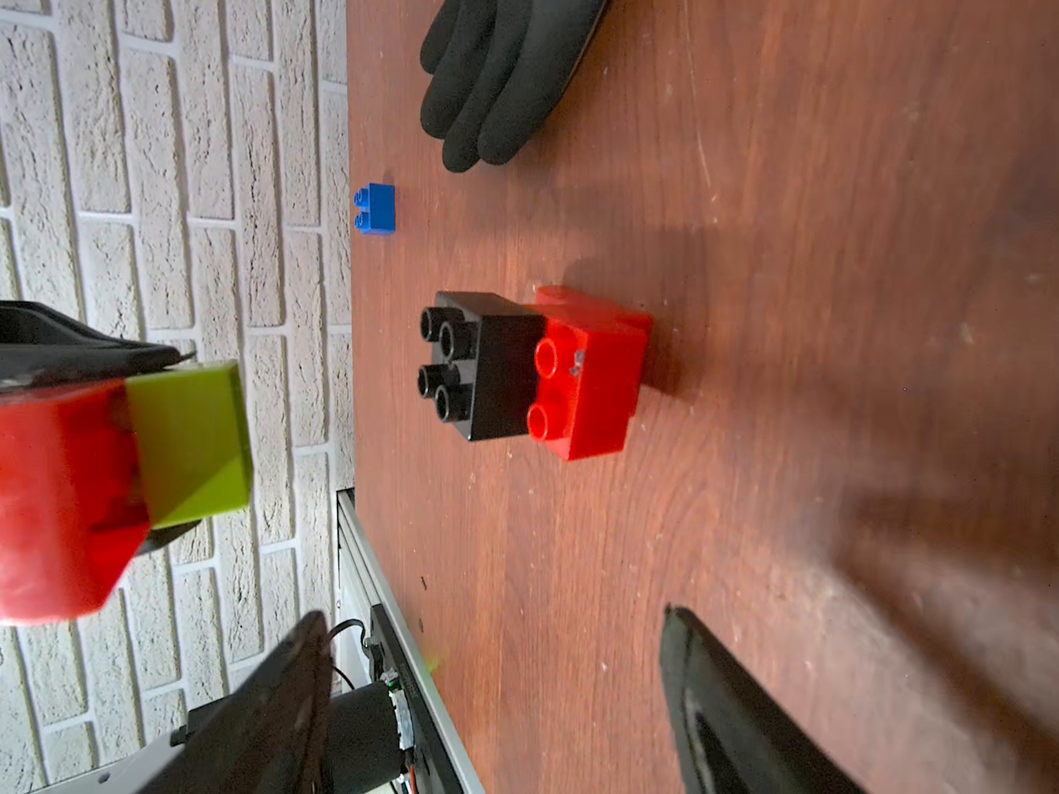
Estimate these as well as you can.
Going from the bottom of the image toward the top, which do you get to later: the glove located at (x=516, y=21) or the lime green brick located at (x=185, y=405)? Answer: The glove
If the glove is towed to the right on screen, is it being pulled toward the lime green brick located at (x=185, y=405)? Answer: No
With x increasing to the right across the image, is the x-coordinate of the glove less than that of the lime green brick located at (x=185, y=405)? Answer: No
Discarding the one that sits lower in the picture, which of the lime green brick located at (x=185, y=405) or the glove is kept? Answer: The glove
